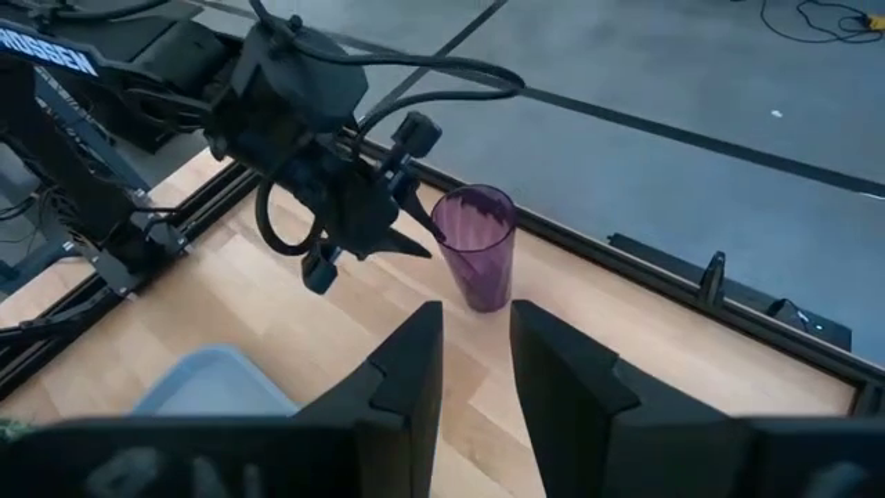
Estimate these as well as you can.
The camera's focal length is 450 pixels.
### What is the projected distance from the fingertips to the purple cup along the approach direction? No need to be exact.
Still 40 centimeters.

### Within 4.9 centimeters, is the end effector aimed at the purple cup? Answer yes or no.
No

